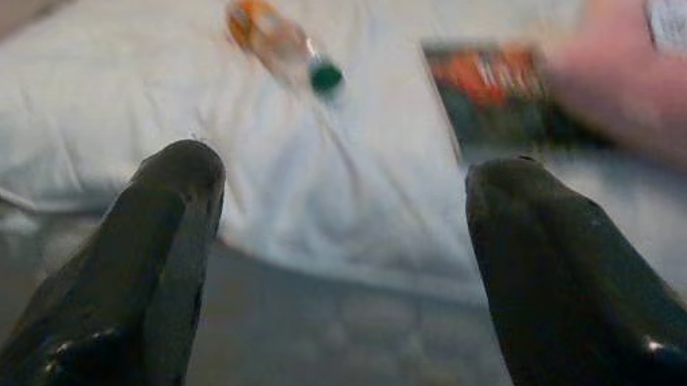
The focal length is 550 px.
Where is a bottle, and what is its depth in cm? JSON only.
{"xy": [279, 42], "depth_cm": 59.0}
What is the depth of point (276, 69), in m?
0.586
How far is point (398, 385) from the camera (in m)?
0.534
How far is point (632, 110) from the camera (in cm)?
43.8
